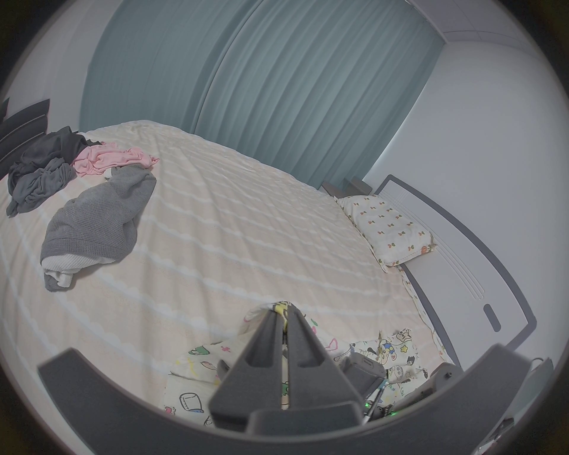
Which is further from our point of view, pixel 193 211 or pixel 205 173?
pixel 205 173

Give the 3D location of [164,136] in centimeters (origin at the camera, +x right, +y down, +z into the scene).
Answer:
(-67.1, -51.3, 64.8)

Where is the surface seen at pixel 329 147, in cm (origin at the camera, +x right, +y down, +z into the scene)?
(42.6, -75.4, 131.1)

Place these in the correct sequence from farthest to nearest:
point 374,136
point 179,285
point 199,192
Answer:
point 374,136 → point 199,192 → point 179,285

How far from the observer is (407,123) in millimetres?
1052

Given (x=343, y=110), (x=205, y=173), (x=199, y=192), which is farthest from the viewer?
(x=343, y=110)

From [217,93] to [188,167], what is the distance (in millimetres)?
953

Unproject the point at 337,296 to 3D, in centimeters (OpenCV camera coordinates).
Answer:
(14.3, 18.3, 37.5)

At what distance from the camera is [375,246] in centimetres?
75.5

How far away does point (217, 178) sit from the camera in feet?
1.826

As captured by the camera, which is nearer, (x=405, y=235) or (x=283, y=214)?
(x=283, y=214)

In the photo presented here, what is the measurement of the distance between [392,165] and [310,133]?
0.804m

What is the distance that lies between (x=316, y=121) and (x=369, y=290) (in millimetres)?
1332

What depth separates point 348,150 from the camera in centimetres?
135.5

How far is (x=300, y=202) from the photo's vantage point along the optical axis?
77.7 centimetres

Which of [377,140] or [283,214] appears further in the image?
[377,140]

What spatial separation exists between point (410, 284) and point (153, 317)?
109.6 centimetres

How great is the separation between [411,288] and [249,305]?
36.53 inches

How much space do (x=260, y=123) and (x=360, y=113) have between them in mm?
916

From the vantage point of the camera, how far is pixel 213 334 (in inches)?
7.29

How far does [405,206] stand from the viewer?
937mm

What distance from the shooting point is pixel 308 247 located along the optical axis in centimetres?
49.0

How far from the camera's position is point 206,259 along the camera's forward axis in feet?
0.914
